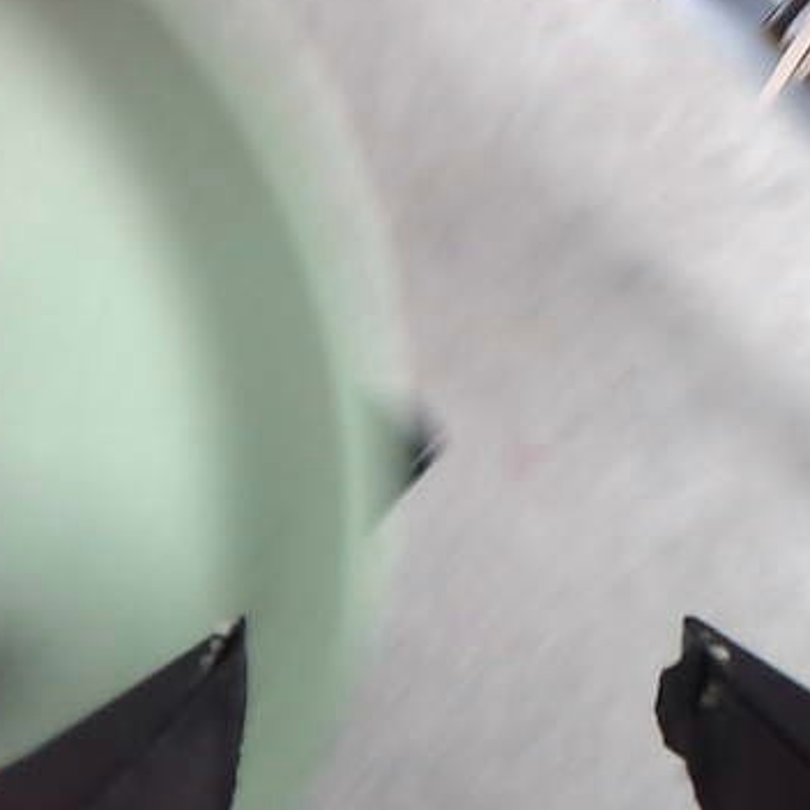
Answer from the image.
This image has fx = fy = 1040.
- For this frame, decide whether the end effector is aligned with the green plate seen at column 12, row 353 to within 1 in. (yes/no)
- No.
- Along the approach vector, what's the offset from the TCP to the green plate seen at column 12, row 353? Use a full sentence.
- Ignoring sideways offset, the green plate seen at column 12, row 353 is ahead of the fingertips along the gripper's pointing direction by 98 mm.
